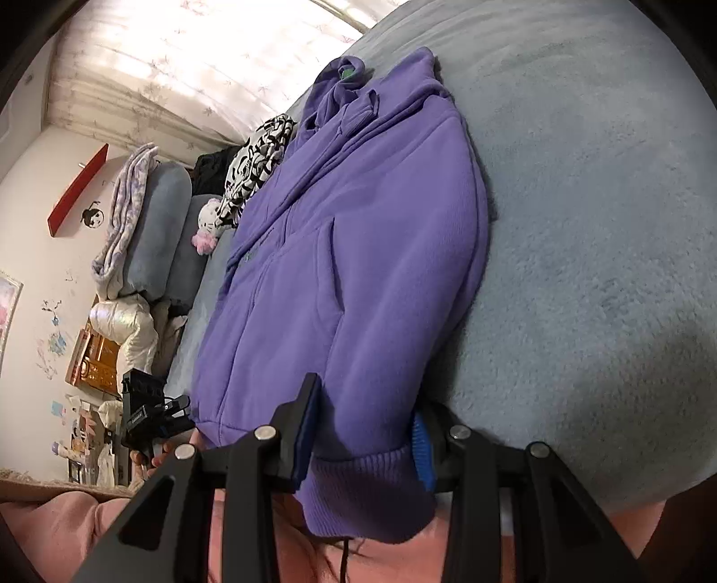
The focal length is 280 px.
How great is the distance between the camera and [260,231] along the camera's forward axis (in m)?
0.41

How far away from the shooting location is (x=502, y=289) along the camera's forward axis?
0.10 metres

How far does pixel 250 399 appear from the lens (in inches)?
7.30

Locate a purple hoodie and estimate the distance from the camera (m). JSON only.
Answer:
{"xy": [358, 246], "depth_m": 0.168}

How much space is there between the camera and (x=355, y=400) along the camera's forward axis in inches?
3.98

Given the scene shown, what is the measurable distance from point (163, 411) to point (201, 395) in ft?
0.28

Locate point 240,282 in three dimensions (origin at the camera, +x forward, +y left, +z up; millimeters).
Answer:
(410, 192, 42)

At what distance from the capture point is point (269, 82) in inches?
39.11

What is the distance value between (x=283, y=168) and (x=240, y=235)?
158mm

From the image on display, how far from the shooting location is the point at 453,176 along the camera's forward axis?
130 mm

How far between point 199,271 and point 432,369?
3.599 ft

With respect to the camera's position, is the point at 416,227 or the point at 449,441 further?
the point at 416,227

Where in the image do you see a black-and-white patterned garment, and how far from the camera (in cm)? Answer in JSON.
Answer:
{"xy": [254, 165], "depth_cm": 54.8}

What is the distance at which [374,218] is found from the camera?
174 mm

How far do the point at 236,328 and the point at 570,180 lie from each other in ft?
1.06

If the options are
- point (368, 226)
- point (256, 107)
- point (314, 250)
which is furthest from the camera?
point (256, 107)

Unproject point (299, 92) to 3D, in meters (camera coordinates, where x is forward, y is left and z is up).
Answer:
(1.070, 0.314, 1.121)

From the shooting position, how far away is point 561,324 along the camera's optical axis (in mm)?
76

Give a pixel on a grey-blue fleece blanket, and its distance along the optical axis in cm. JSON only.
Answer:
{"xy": [581, 224], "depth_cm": 8.0}

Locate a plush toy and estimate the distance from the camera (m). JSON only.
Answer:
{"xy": [205, 224], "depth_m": 0.873}

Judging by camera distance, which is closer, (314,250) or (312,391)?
(312,391)
